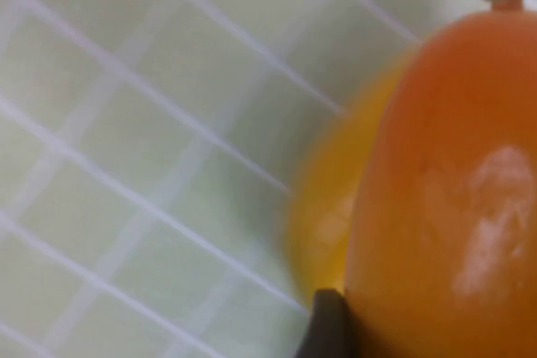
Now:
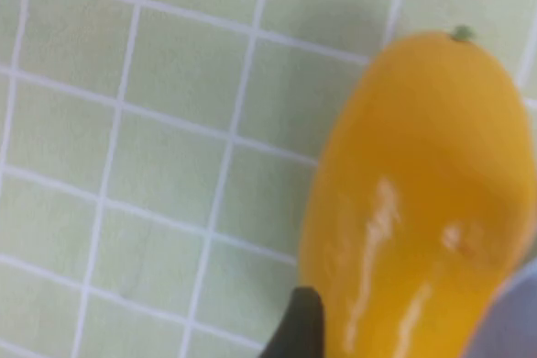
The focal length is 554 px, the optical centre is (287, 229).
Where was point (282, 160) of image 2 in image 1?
[270, 77]
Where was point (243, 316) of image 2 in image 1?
[186, 211]
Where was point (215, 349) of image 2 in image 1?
[148, 236]
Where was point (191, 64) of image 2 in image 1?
out of view
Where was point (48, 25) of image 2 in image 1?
out of view
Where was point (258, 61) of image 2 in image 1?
out of view
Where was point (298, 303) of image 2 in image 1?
on the gripper
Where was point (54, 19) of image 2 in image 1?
out of view
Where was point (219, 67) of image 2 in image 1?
out of view
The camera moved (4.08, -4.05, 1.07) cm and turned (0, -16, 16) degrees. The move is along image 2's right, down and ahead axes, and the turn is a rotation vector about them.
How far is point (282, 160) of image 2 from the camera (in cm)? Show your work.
In image 1: (270, 77)
Lens distortion: small
Corrected for the turn = (270, 77) rotated by (0, 16, -16) degrees = (383, 63)
Disparity in x = 383 - 282 = 101 px
Pixels from centre = 383 - 287 = 96 px
Depth = (focal length · move right - pixels from centre · move ahead) / disparity = (554 · 4.08 - 96 · 1.07) / 101 = (2260.32 - 102.72) / 101 = 2157.6 / 101 = 21.4 cm
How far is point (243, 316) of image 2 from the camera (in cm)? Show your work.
In image 1: (186, 211)
Lens distortion: small
Corrected for the turn = (186, 211) rotated by (0, 16, -16) degrees = (339, 218)
Disparity in y = 218 - 316 = -98 px
Pixels from centre = 218 - 229 = -11 px
Depth = (focal length · move down - pixels from centre · move ahead) / disparity = (554 · (-4.05) - (-11) · 1.07) / (-98) = (-2243.7 - (-11.77)) / (-98) = -2231.93 / (-98) = 22.8 cm
